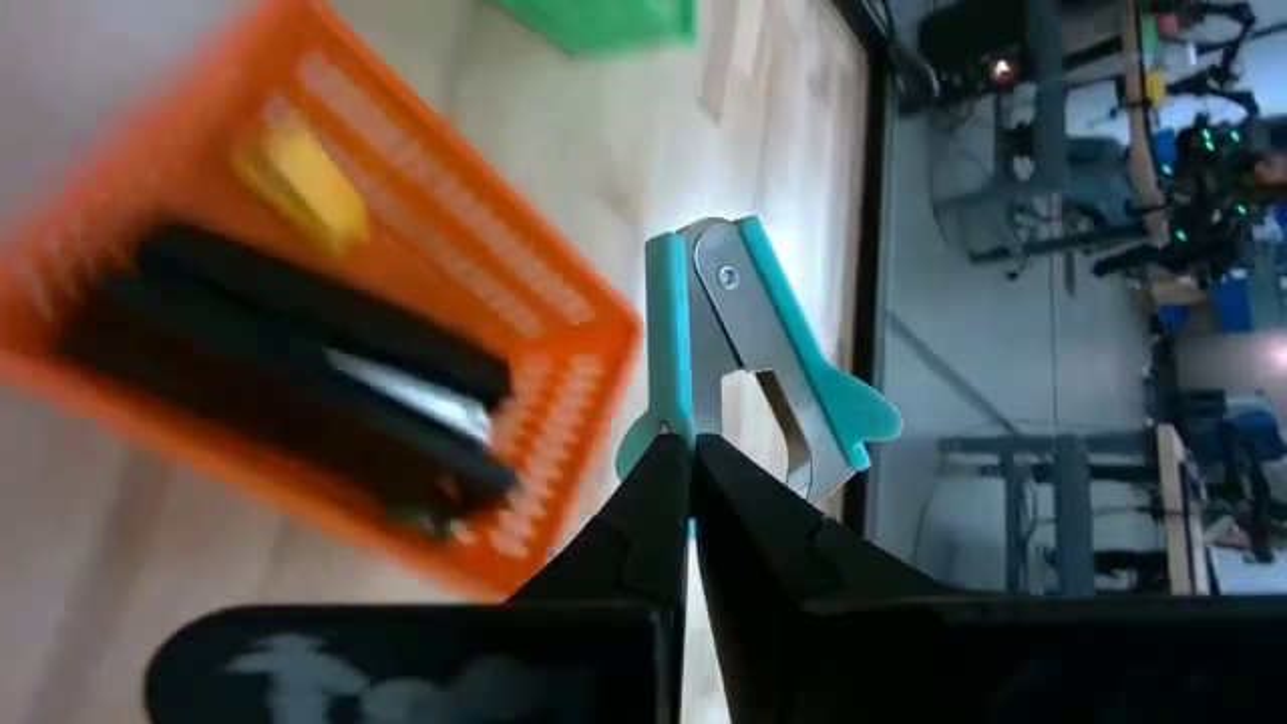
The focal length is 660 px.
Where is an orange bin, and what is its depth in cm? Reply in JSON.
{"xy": [467, 260], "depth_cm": 23.3}
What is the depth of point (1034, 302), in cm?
384.9
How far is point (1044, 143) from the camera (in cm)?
331.6
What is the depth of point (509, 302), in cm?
24.9
